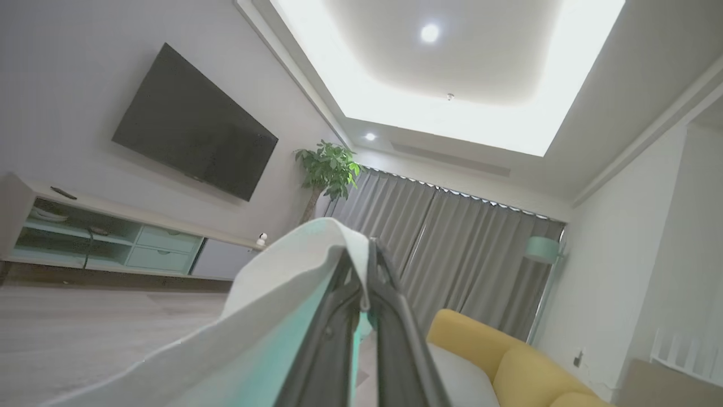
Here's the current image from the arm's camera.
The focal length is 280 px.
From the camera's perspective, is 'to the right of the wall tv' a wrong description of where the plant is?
no

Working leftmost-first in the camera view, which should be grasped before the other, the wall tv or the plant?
the wall tv

